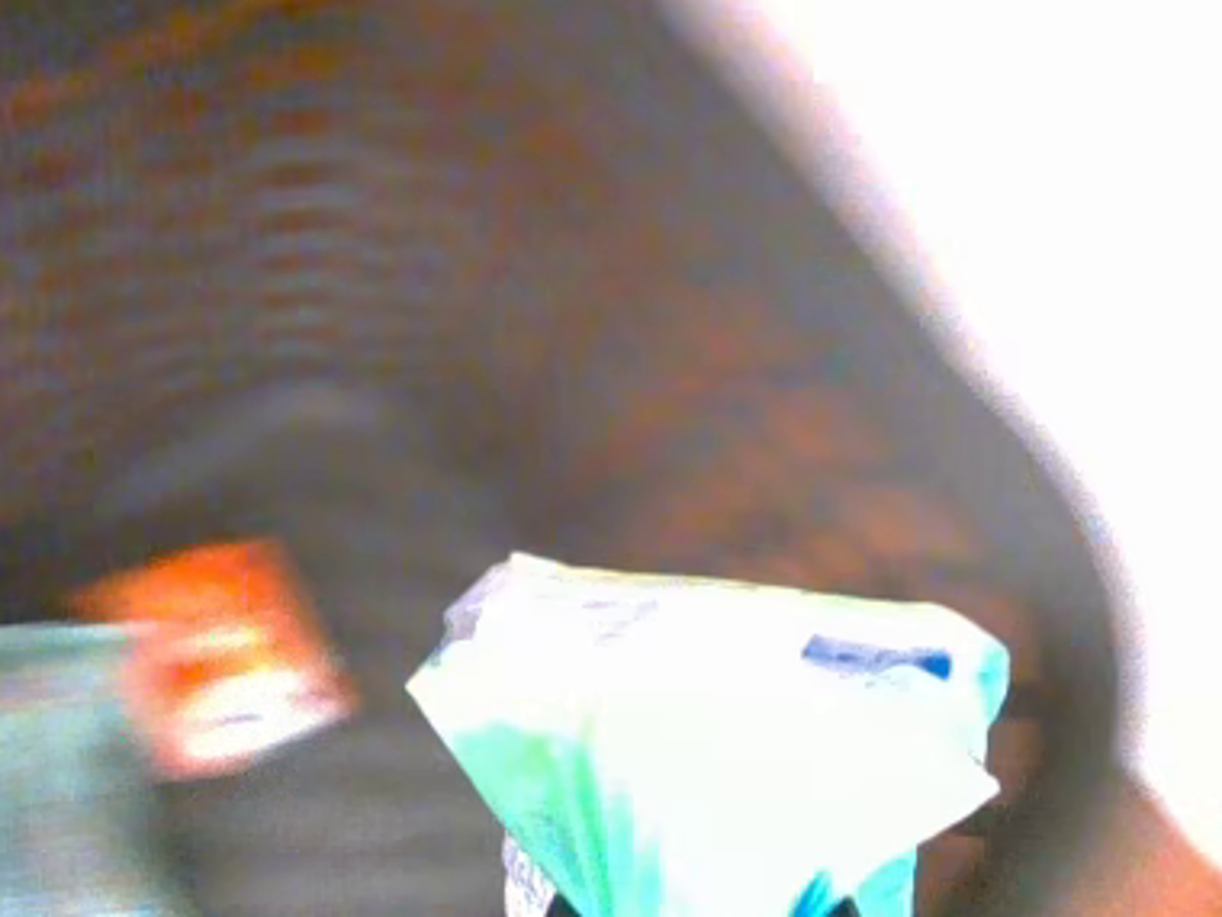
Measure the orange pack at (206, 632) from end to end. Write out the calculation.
Physical span ≈ 8.3 cm
Endpoints: (170, 559), (265, 752)
Span in the image = √((265 - 170)² + (752 - 559)²) = 215 px
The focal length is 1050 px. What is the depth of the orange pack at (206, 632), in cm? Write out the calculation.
Distance = focal length × physical span / span in the image = 1050 × 8.3 / 215 = 40.5 cm
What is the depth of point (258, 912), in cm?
38.3
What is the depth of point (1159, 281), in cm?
43.2
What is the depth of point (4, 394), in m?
0.40
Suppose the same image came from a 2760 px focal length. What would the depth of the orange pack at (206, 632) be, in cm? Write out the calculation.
Distance = focal length × physical span / span in the image = 2760 × 8.3 / 215 = 106.5 cm
